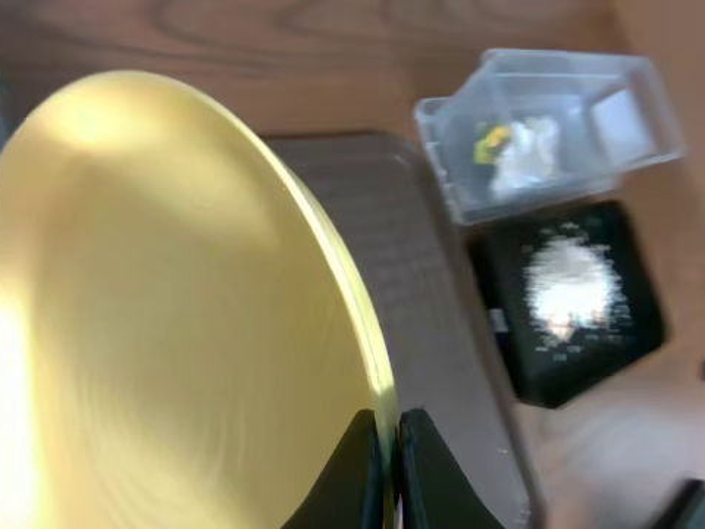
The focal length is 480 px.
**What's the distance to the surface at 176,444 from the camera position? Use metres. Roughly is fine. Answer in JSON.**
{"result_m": 0.15}

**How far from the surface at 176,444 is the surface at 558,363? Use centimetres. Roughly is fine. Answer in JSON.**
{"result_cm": 45}

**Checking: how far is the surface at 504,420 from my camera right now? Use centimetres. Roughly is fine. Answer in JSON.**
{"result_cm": 44}

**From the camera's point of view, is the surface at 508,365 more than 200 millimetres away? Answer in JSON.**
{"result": true}

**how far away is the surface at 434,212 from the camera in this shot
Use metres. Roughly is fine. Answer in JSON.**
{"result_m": 0.46}

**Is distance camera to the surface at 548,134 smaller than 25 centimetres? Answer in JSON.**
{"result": false}

